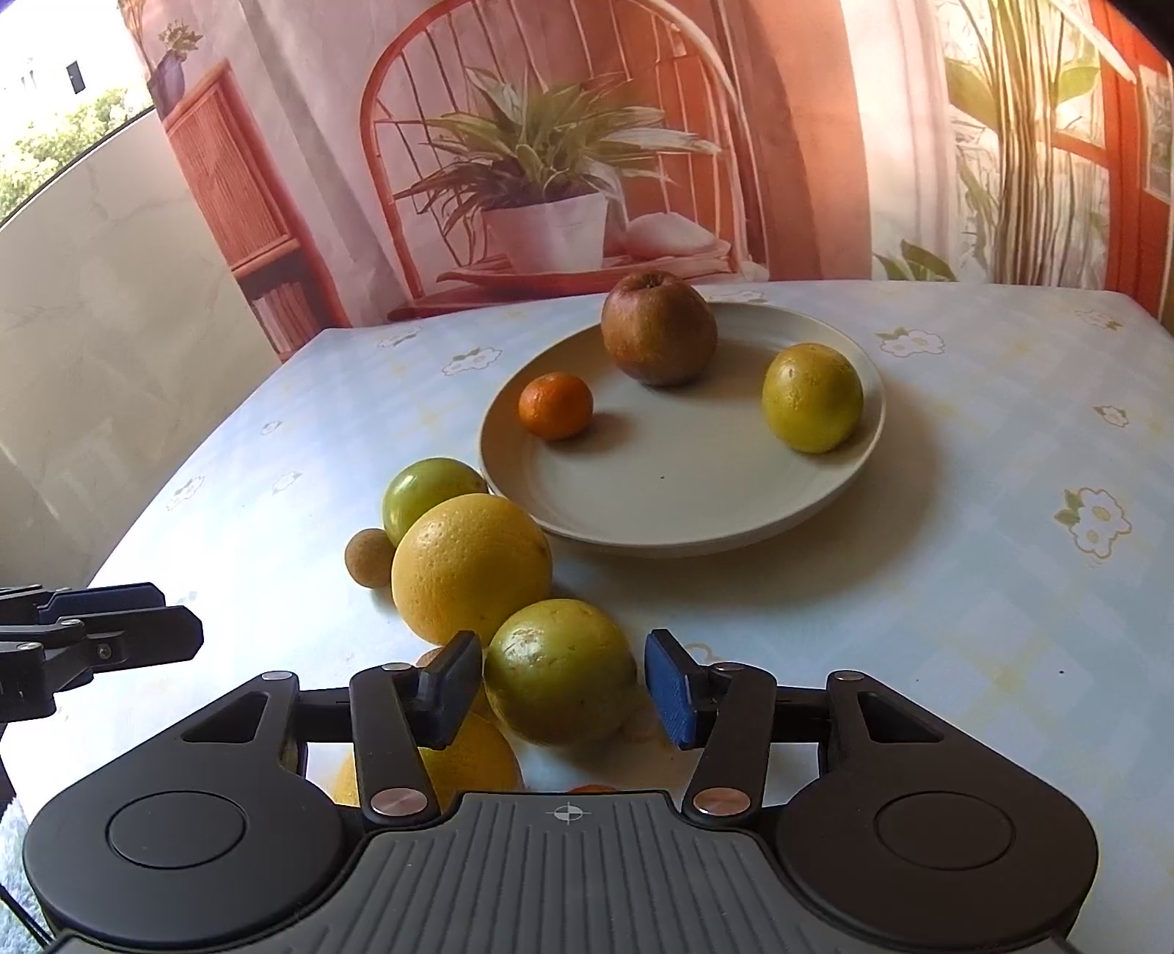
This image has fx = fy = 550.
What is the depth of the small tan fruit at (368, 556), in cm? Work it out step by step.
True size ~ 2.7 cm
Opposite edges: (364, 587), (372, 528)
Apparent size = sqrt((372 - 364)**2 + (587 - 528)**2) = 60 px
Depth = focal length * true size / apparent size = 550 * 2.7 / 60 = 24.8 cm
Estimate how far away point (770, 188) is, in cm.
42.0
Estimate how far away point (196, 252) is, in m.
0.75
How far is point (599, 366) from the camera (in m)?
0.32
